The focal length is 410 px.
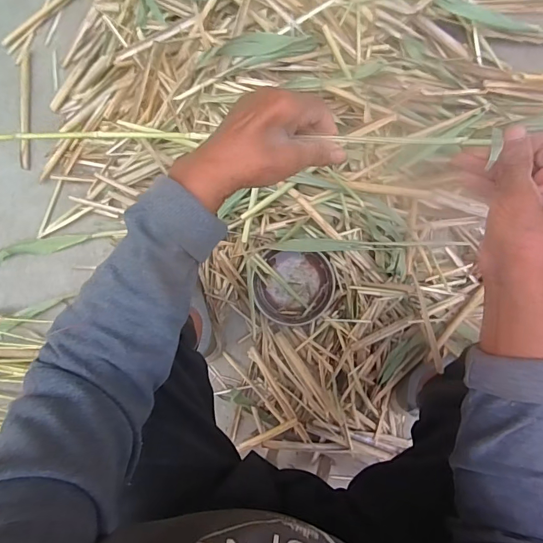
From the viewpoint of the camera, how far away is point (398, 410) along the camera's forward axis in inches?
33.81

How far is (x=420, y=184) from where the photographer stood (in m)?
0.78

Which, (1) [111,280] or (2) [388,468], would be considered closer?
(1) [111,280]

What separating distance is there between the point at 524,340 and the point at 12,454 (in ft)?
1.21

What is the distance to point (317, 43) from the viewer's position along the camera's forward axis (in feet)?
2.38

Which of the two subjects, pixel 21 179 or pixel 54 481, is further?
pixel 21 179

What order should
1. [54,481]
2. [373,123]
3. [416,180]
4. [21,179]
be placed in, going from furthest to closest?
[21,179] → [416,180] → [373,123] → [54,481]

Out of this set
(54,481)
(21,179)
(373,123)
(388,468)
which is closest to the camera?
(54,481)

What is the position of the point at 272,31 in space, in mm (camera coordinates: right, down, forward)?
(2, -403, 702)

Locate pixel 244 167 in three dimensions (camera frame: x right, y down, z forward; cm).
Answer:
(-2.2, -8.3, 33.4)

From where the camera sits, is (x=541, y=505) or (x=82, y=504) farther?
(x=541, y=505)

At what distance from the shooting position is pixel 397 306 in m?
0.82

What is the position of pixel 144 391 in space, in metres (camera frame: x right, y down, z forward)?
(-0.113, 0.107, 0.365)

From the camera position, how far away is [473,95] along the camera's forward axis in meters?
0.74

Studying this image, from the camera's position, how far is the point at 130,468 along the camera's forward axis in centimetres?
34.8

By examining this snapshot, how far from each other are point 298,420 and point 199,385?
37.3cm

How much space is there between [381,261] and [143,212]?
0.56m

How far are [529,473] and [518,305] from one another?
0.13m

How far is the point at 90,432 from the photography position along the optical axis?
28.0 cm

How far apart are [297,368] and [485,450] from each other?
0.52 metres

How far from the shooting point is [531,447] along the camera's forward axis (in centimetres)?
31.1

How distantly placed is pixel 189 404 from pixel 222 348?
1.278ft

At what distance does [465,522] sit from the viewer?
0.34 meters
